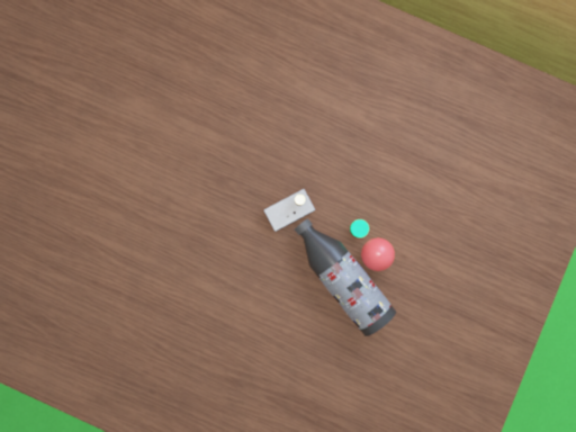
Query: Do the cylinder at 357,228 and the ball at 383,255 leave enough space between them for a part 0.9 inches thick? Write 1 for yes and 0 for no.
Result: 0
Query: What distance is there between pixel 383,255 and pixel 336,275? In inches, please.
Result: ~3.3 inches
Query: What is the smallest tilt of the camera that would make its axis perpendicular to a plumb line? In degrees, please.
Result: ~86°
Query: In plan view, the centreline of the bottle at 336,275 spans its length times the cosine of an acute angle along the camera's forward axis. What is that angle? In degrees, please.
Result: ~43°
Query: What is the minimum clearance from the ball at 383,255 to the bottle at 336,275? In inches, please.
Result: ~0.3 inches
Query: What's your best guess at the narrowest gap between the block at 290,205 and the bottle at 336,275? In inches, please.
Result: ~0.3 inches
